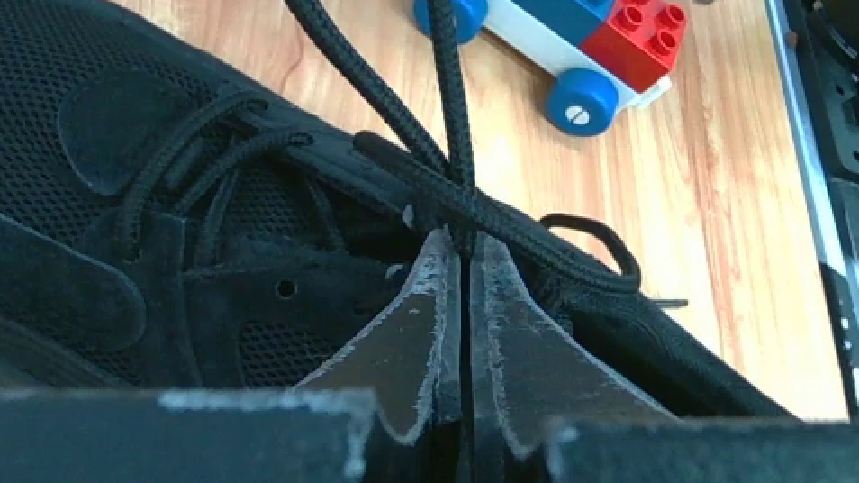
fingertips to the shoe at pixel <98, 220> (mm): 72
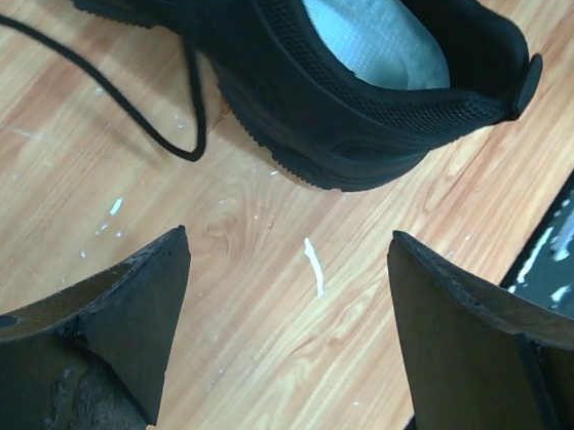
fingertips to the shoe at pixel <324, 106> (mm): 48
